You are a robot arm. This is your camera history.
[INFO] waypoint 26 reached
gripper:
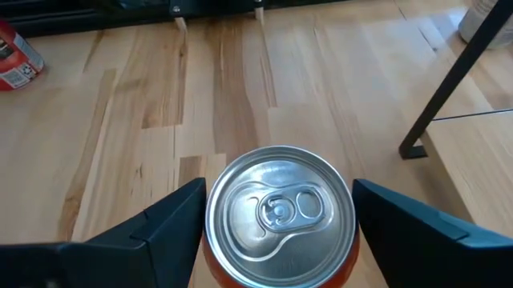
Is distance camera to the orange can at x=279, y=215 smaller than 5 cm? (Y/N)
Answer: N
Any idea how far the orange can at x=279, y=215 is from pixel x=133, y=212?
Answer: 17.6 cm
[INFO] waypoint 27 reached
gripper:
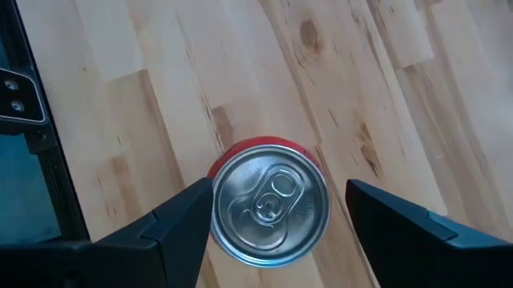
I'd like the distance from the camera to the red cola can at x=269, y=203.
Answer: 11.6 cm
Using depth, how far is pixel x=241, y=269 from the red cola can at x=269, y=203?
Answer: 14.6 cm
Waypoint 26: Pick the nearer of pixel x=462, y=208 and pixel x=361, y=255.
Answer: Pixel x=462, y=208
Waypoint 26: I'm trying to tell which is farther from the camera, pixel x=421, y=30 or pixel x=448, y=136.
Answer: Pixel x=421, y=30
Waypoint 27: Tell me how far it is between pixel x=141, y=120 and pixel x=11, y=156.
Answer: 12.0 cm
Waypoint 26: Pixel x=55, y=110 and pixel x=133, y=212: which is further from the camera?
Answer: Pixel x=55, y=110
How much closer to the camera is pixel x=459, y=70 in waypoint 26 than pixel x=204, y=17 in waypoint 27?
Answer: 9.7 cm
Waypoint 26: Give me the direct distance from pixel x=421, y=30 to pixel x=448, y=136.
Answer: 19.2 cm
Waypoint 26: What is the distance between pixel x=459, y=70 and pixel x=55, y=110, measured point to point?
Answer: 37.5 cm
